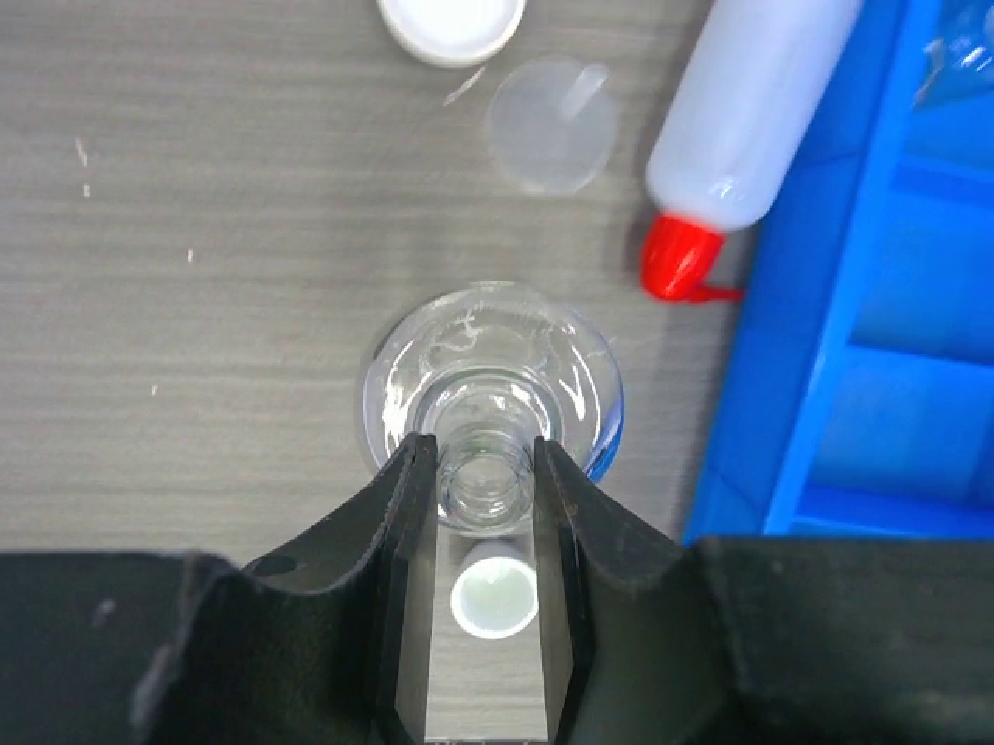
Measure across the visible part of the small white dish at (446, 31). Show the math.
Real size ≈ 5.3 cm
Opposite edges: (392, 34), (511, 34)
Apparent size = 511 - 392 = 119 px
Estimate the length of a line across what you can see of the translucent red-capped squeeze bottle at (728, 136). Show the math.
Real size ≈ 5.7 cm
Opposite edges: (669, 112), (790, 162)
Apparent size = √((790 - 669)² + (162 - 112)²) = 131 px
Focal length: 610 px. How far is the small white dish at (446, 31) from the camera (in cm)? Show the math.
Depth = focal length × real size / apparent size = 610 × 5.3 / 119 = 27.2 cm
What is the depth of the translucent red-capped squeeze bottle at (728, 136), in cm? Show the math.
Depth = focal length × real size / apparent size = 610 × 5.7 / 131 = 26.5 cm
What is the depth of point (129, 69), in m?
0.28
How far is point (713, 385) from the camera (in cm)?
33.3
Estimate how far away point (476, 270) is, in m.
0.31
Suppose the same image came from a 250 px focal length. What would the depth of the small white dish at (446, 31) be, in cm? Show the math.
Depth = focal length × real size / apparent size = 250 × 5.3 / 119 = 11.1 cm
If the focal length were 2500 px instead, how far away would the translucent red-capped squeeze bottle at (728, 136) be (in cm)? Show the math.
Depth = focal length × real size / apparent size = 2500 × 5.7 / 131 = 108.8 cm
